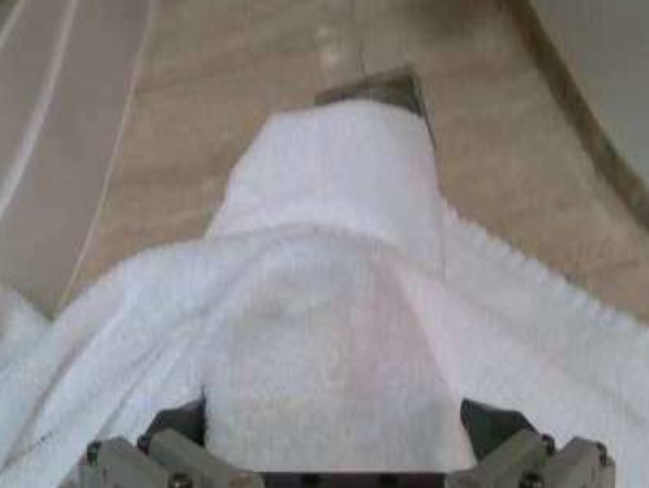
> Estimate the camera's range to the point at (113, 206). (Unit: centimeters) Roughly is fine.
48
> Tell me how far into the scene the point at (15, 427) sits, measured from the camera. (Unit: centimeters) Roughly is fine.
28
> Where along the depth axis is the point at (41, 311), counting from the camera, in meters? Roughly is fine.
0.41
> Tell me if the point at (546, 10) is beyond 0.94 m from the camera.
no
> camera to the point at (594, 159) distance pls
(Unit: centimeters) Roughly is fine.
38
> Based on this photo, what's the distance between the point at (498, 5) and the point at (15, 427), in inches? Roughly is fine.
18
